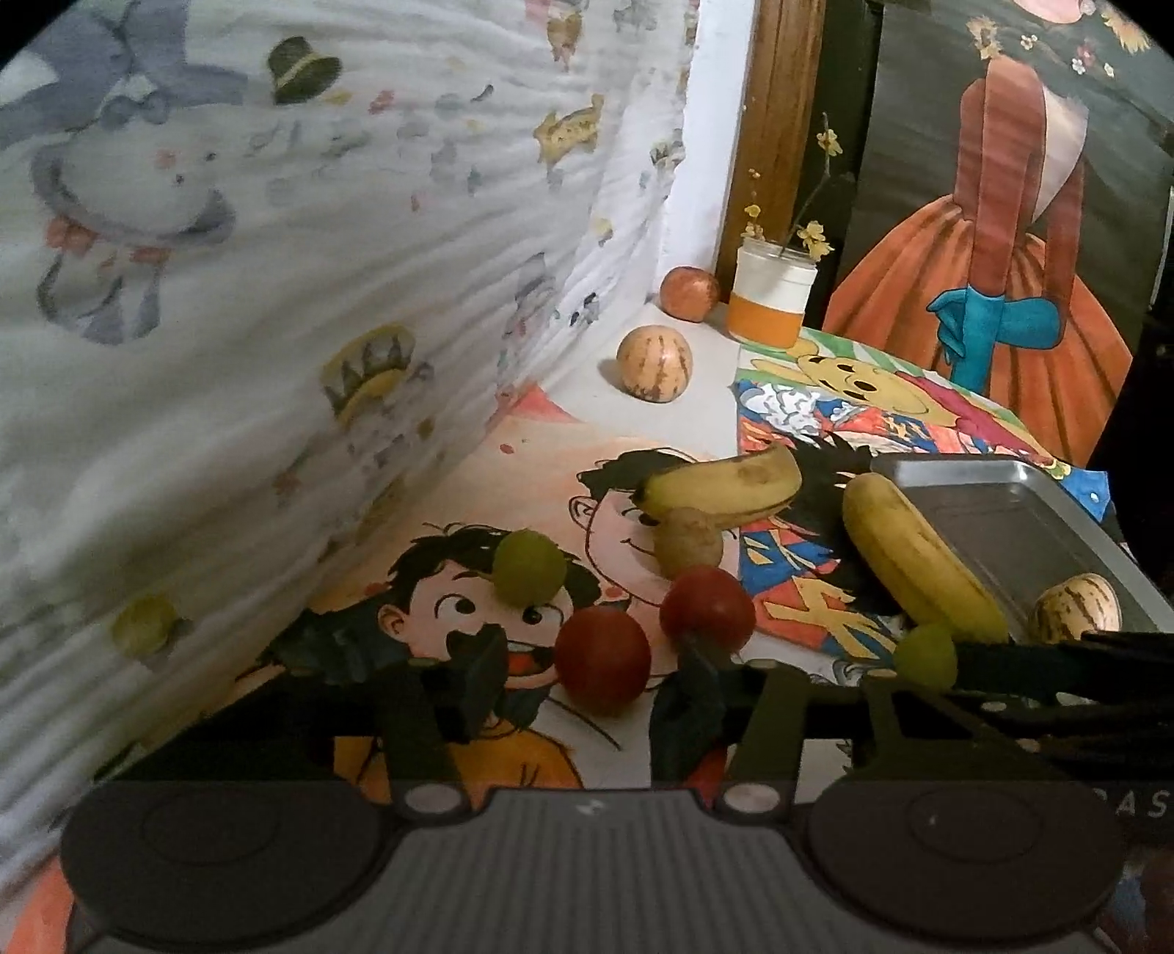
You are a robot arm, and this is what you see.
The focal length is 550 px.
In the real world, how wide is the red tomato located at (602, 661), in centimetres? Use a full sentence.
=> Width-wise, the red tomato located at (602, 661) comes in at 2.9 cm.
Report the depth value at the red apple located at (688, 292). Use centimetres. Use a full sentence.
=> The camera sees the red apple located at (688, 292) at a depth of 53.2 cm.
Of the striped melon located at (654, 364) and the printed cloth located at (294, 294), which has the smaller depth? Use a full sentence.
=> The nearer to the camera, of the striped melon located at (654, 364) and the printed cloth located at (294, 294), is the printed cloth.
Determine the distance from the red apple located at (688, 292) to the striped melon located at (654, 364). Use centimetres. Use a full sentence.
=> Between the red apple located at (688, 292) and the striped melon located at (654, 364), the distance is 24.0 cm.
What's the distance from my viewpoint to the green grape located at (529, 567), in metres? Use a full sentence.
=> From where the picture was taken, the green grape located at (529, 567) is about 0.183 m away.
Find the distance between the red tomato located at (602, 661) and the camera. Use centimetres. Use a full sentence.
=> Looking through the camera, the red tomato located at (602, 661) is about 15.1 cm away.
